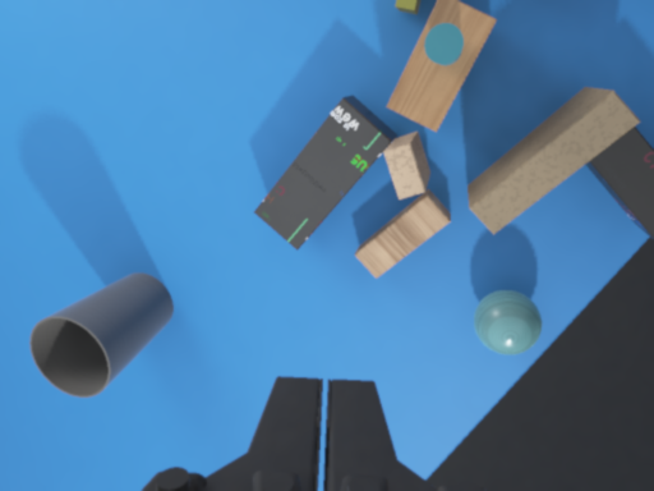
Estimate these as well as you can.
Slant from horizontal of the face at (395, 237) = 0 degrees
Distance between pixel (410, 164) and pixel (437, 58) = 3.1in
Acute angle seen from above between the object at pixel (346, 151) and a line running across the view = 51 degrees
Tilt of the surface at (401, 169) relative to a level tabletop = 0 degrees
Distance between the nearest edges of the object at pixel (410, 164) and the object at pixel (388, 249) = 0.4in
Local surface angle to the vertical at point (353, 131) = 90 degrees
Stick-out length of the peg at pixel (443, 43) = 2.4in
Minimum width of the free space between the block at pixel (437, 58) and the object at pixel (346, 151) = 0.6in
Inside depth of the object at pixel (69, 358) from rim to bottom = 3.2in
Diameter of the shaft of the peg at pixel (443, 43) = 0.6in
